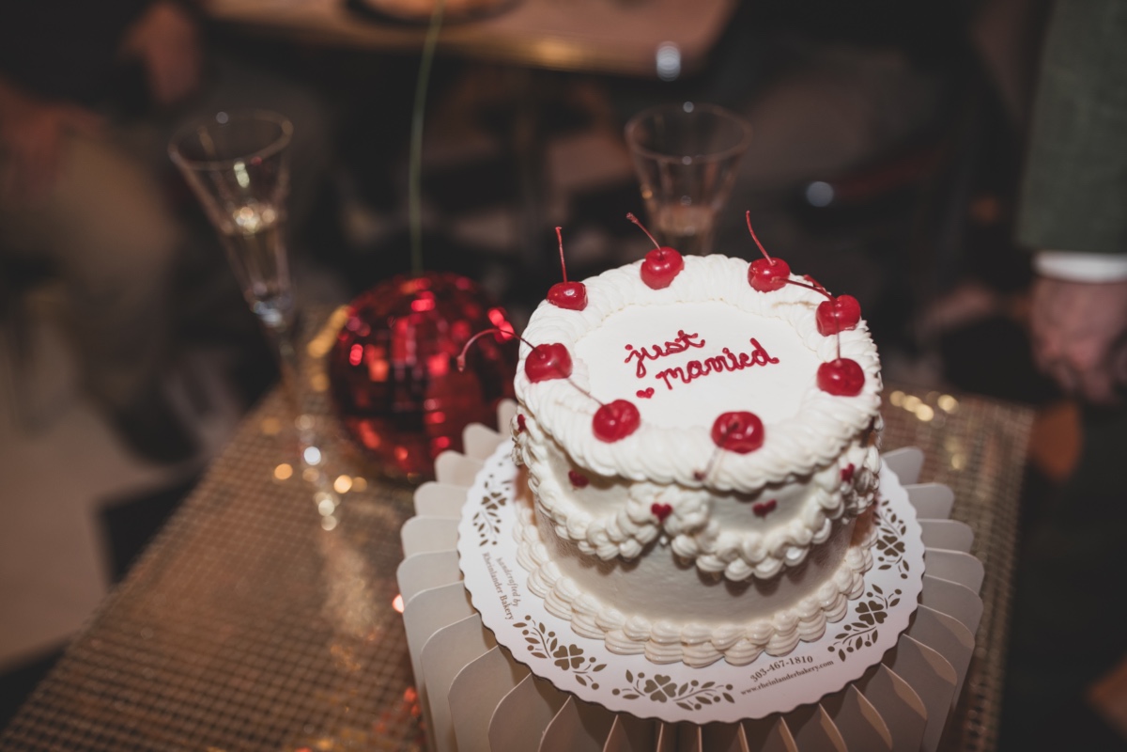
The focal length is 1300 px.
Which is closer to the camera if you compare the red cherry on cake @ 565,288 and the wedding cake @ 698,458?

Going with the wedding cake.

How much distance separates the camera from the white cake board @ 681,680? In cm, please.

Roughly 54.4 cm from the viewpoint.

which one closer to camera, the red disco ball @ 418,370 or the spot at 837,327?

The spot at 837,327 sits closer.

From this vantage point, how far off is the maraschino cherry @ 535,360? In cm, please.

Roughly 54.6 cm from the viewpoint.

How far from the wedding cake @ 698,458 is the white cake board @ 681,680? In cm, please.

Estimated: 10.3 cm.

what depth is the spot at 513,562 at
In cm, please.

That's 59.2 cm.

